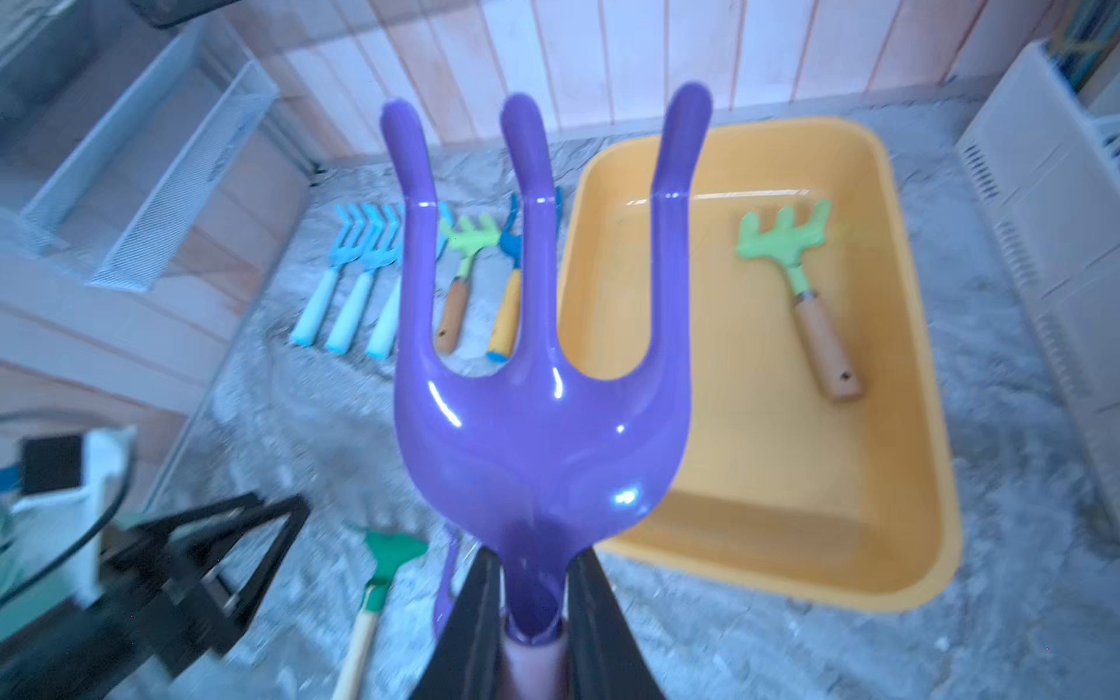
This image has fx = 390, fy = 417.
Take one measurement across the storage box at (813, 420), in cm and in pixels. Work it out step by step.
True size ≈ 32.4 cm
Opposite edges: (770, 592), (883, 147)
Size in pixels = sqrt((883 - 770)^2 + (592 - 147)^2) = 459 px
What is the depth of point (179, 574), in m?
0.229
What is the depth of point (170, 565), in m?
0.231
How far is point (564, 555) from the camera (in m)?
0.083
